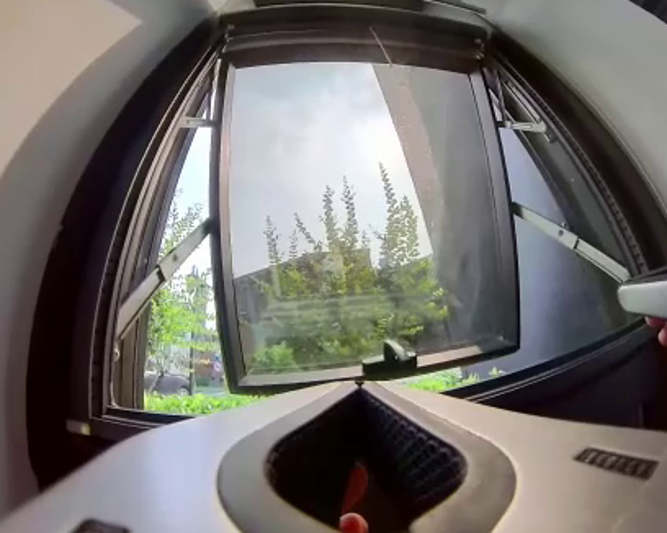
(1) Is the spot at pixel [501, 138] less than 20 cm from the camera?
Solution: No
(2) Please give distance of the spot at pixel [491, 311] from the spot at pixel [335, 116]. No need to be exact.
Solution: Roughly 62 cm.
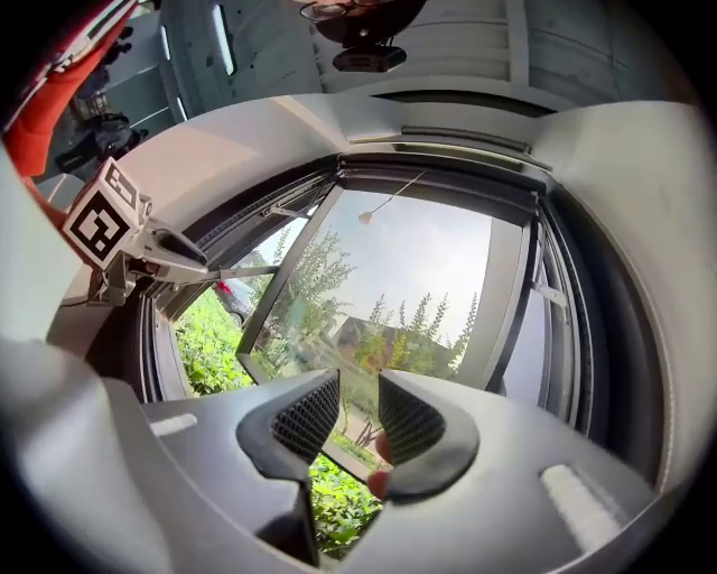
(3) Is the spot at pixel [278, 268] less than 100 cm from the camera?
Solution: Yes
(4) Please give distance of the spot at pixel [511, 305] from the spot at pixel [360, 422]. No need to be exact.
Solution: Roughly 46 cm.
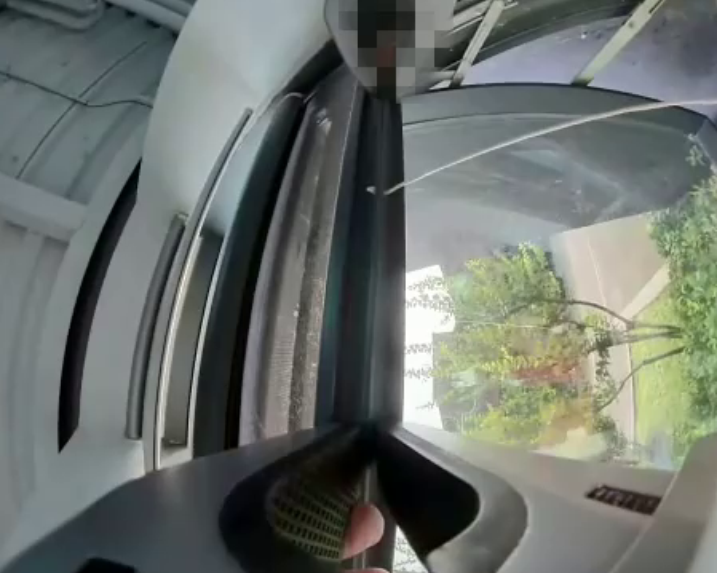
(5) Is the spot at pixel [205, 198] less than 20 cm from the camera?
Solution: No
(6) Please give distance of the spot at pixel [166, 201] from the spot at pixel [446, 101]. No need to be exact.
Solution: Roughly 87 cm.
